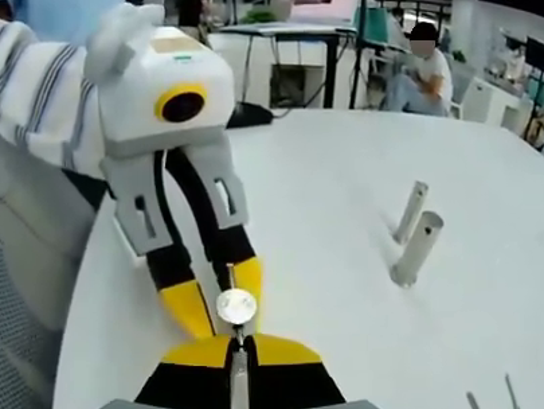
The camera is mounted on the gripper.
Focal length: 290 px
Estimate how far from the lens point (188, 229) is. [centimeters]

~25.7 centimeters

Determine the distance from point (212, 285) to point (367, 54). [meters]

~2.195 meters

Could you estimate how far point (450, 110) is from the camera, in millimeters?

~1953 millimeters

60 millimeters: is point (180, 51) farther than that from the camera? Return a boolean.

true

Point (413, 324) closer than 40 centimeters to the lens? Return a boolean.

true

